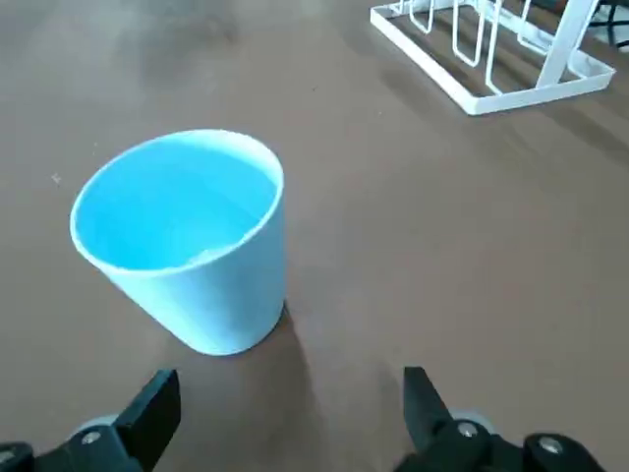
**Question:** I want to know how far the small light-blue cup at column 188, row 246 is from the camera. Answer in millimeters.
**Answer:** 197 millimeters.

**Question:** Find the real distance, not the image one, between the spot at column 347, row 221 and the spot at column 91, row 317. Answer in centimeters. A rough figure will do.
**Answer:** 15 centimeters.

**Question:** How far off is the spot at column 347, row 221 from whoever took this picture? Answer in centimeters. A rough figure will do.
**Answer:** 24 centimeters.

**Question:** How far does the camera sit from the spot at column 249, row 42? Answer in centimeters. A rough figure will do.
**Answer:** 43 centimeters.

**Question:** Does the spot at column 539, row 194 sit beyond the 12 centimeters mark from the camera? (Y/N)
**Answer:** Y.

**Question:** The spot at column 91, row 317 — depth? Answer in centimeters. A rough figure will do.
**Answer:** 20 centimeters.

